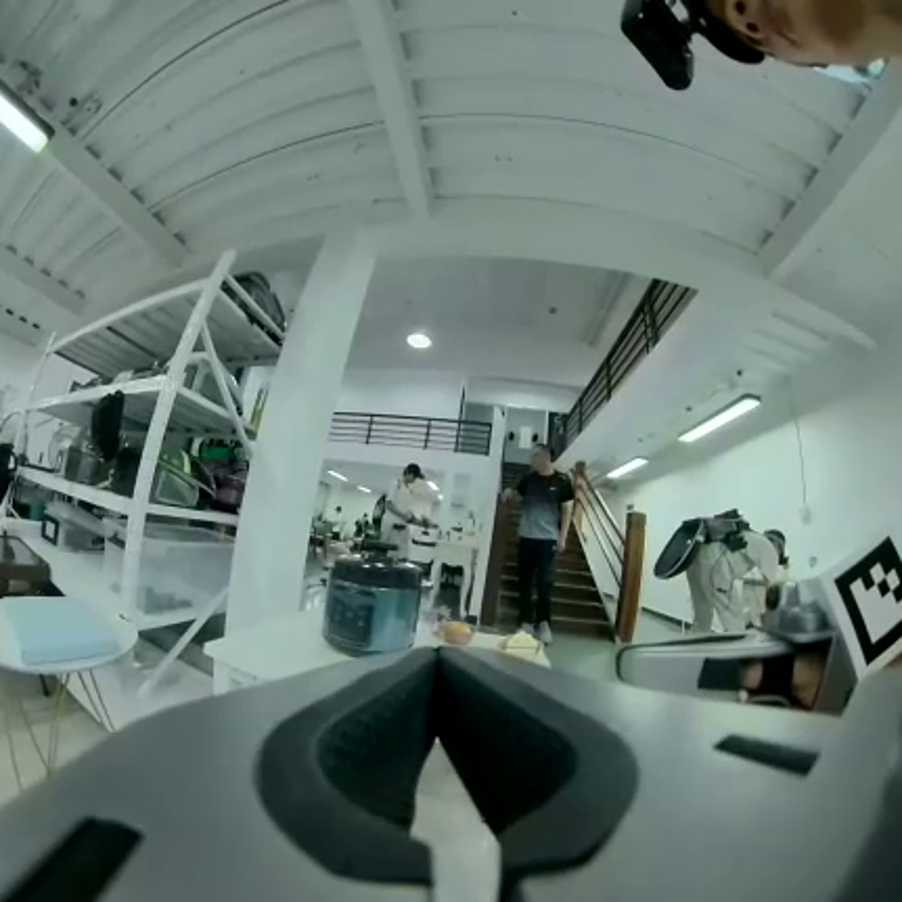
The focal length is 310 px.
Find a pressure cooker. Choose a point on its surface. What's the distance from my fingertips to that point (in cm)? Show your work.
Where the fingertips would meet: at (454, 639), depth: about 11.0 cm
Pressure cooker: at (373, 605), depth: about 69.5 cm
Ahead = object depth - fingertip depth = 69.5 - 11.0 = 58.5 cm
Right of the fingertips: about -14.4 cm
Down from the fingertips: about 20.3 cm
Distance = sqrt(ahead^2 + right^2 + down^2) = sqrt(58.5^2 + (-14.4)^2 + 20.3^2) = 63.6 cm
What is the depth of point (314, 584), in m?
1.645
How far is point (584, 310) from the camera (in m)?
5.246
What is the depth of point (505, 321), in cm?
608.8
